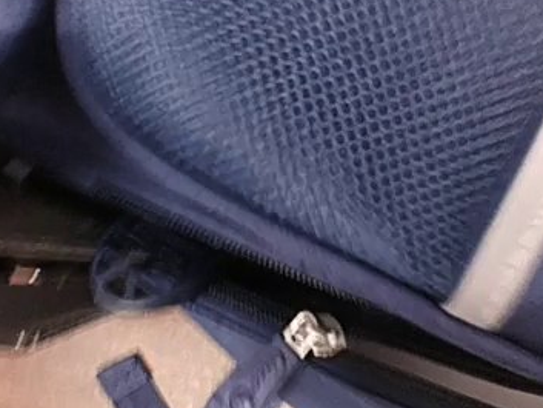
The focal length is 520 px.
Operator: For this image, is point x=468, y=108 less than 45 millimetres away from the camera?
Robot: no
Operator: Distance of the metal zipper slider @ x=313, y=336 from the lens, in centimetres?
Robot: Close to 13.4 centimetres.
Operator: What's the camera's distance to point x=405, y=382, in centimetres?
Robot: Looks like 12.9 centimetres.
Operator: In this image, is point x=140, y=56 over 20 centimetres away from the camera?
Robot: no
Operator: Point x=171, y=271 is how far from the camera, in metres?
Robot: Somewhere near 0.145 metres.
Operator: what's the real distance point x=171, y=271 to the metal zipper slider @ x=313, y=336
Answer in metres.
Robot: Approximately 0.044 metres.
